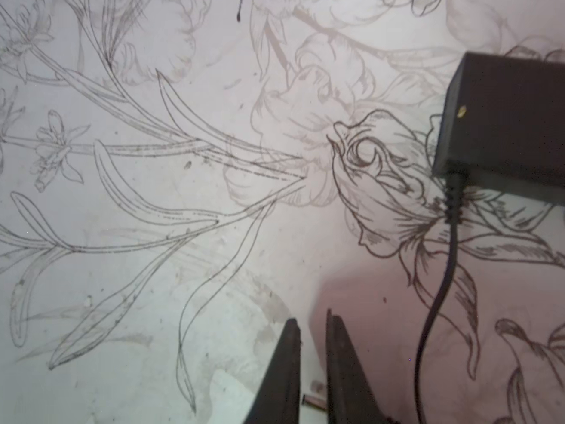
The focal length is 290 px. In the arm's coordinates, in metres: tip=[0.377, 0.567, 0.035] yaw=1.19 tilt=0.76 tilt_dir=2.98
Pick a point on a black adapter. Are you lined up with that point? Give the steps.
Black adapter: pixel (547, 132)
Spot straight below the gripper: (315, 326)
Error right in the picture ≈ 0.072 m
Error up in the picture ≈ 0.054 m
Picture right, in the arm's axes = (cos(yaw), sin(yaw)) = (cos(1.19), sin(1.19)) = (0.372, 0.928)
Picture up, in the arm's axes = (-sin(yaw), cos(yaw)) = (-0.928, 0.372)
Move = error right * picture right + error up * picture up = 0.072 * (0.372, 0.928) + 0.054 * (-0.928, 0.372) = (-0.023, 0.087) m
Goal = tip + move = (0.377, 0.567) + (-0.023, 0.087) = (0.354, 0.654) m
Distance to move = sqrt((-0.023)^2 + 0.087^2) = 0.090 m
Lined up (within 0.02 m)? 0.090 >= 0.02, so no
